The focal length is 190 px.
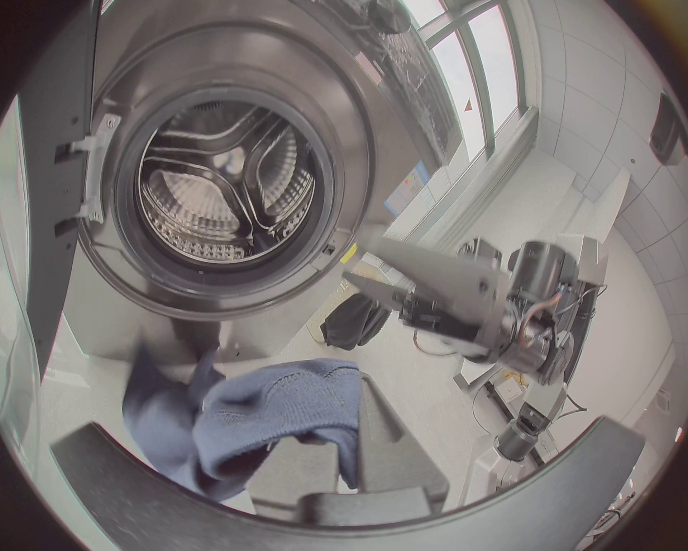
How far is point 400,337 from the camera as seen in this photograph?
140.9 cm

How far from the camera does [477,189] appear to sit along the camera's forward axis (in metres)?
1.491

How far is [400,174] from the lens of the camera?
0.982 feet

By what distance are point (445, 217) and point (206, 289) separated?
77.59 inches

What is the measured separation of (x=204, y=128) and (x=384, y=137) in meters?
0.397

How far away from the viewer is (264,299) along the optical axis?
37.1cm

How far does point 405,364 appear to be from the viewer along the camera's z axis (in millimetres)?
1147

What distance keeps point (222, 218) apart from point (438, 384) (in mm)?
1653

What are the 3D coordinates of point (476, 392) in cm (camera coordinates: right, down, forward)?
(134.2, 118.3, 143.2)

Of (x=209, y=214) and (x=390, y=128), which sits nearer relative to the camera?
(x=390, y=128)

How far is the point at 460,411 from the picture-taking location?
42.49 inches

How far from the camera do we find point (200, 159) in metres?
0.330

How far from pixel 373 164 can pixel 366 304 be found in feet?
1.633

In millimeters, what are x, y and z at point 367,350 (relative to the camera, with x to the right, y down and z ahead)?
(138, 425, 1010)

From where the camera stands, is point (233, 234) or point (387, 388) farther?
point (387, 388)

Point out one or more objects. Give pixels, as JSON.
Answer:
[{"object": "blue garment", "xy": [280, 409]}]

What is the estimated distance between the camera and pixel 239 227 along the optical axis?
523mm
